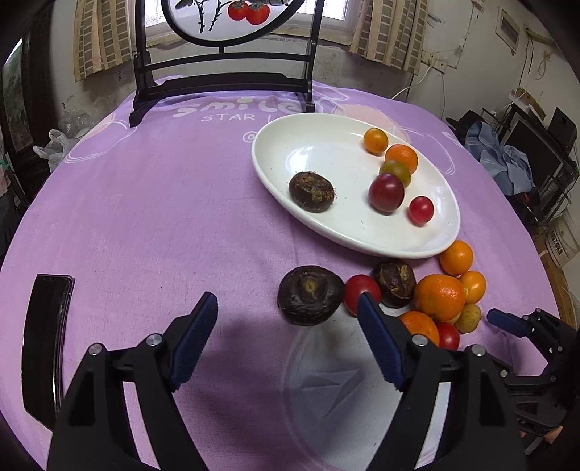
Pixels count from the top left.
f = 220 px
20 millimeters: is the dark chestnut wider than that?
yes
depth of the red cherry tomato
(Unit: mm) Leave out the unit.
203
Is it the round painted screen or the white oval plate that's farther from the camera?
round painted screen
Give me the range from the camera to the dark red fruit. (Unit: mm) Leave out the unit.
199
